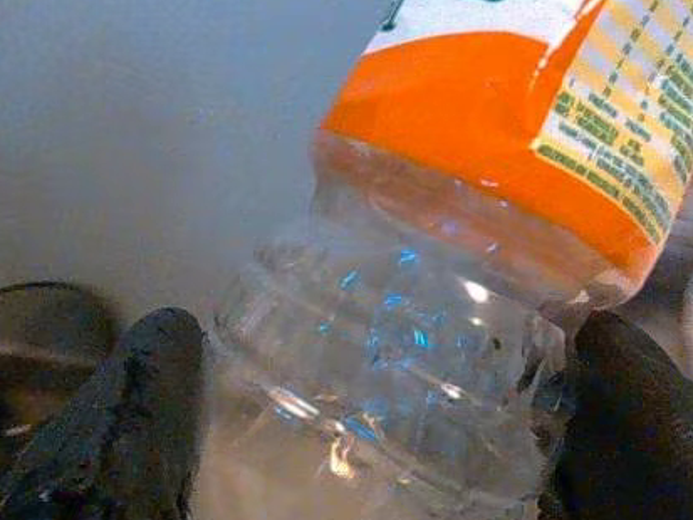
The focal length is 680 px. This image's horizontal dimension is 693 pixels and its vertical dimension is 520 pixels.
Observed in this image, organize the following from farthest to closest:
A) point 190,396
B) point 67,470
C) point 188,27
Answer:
point 188,27
point 190,396
point 67,470

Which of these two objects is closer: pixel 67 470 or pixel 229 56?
pixel 67 470

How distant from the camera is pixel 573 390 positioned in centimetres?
8.6

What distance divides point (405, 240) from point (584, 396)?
0.029m

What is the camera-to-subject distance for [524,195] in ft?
0.236

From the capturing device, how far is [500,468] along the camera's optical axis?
0.081 meters

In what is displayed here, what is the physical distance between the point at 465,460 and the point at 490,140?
0.121 feet

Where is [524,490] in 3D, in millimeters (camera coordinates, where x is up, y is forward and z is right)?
(-28, 83, 22)

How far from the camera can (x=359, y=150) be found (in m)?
0.080

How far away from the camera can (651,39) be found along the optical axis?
0.075m

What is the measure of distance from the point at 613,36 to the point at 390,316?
0.039m

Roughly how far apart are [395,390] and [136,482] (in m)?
0.030

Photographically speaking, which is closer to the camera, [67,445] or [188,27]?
[67,445]

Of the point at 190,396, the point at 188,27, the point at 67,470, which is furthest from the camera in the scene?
the point at 188,27

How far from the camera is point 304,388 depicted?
0.082 m

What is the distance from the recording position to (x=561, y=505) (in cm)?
8.7

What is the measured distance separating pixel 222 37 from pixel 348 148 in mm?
534

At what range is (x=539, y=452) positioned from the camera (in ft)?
0.273

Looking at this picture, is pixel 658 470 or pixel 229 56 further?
pixel 229 56

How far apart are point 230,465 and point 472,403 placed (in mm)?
32

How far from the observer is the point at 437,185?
76 millimetres

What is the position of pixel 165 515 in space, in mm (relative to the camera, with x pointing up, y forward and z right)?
(-26, 66, -18)

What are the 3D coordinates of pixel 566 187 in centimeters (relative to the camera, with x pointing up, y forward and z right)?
(0.8, 7.3, 2.3)
